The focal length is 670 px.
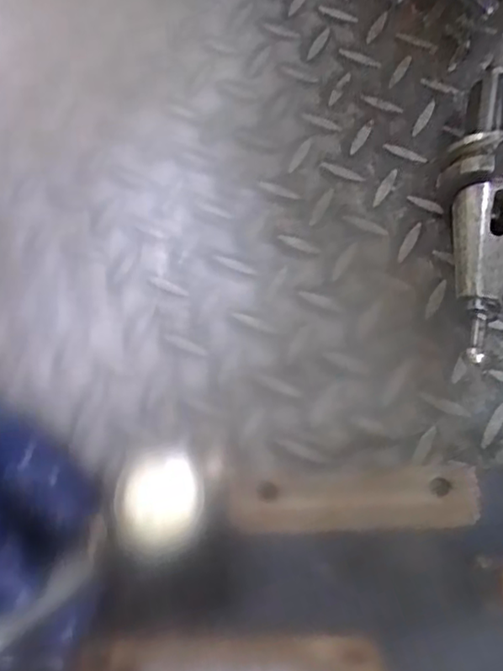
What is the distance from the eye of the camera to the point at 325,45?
0.472 meters

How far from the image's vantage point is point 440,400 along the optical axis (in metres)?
0.384

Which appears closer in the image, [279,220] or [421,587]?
[421,587]

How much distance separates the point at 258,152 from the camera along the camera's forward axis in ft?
1.456

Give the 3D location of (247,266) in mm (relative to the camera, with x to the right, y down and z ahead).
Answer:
(-2, -43, 424)

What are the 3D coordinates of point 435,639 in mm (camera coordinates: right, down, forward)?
(90, 148, 321)

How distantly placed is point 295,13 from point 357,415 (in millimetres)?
290

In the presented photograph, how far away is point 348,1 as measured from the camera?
49.1cm

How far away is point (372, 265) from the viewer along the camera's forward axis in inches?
16.36

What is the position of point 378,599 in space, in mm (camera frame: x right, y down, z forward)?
(64, 133, 331)

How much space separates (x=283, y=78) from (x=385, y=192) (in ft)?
0.359

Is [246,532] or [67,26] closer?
[246,532]

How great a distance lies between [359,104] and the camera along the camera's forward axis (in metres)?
0.455

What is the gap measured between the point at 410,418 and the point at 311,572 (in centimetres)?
10.4

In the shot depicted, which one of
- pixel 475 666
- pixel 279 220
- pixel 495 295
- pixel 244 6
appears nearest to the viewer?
pixel 475 666

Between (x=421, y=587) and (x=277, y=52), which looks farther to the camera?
(x=277, y=52)

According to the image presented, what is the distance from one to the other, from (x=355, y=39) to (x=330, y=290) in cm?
19.2

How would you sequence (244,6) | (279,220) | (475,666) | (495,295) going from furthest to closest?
(244,6) > (279,220) > (495,295) > (475,666)

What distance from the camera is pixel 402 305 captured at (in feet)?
1.333

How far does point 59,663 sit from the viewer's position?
1.048 ft

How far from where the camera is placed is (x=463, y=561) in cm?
33.2

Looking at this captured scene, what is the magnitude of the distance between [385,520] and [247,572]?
0.077m

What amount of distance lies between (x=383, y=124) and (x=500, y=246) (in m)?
0.129
